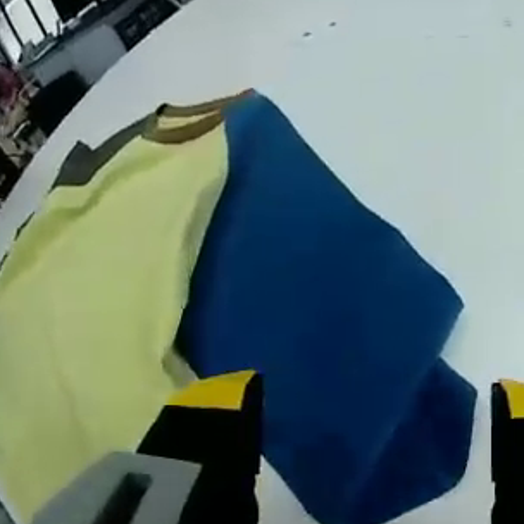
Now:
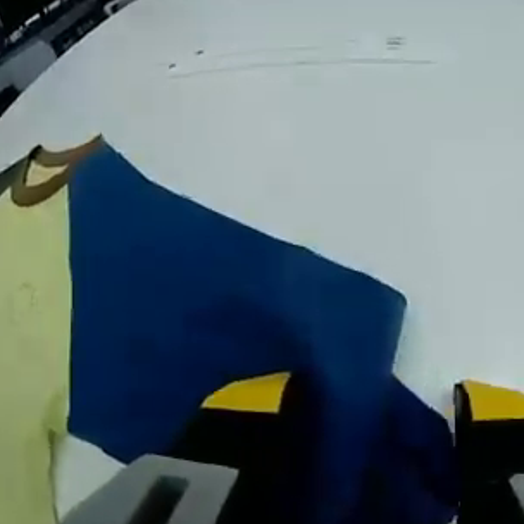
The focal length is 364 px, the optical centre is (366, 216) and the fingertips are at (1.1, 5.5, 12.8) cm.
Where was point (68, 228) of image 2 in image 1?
[225, 160]
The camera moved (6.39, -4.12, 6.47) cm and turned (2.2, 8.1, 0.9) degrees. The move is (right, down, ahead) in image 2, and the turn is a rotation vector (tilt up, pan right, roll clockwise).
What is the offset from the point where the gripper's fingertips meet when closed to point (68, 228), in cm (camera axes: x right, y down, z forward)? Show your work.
Match in image 1: (225, 160)
Lens distortion: too large to triangulate
Depth: about 18.1 cm
Right of the camera: about -19.8 cm
Down from the camera: about 0.8 cm
From the fingertips = (right, down, depth) - fingertips = (-19.8, 0.8, 18.1) - (1.1, 5.5, 12.8) = (-20.9, -4.7, 5.3) cm
Would the fingertips close on that exact spot? no
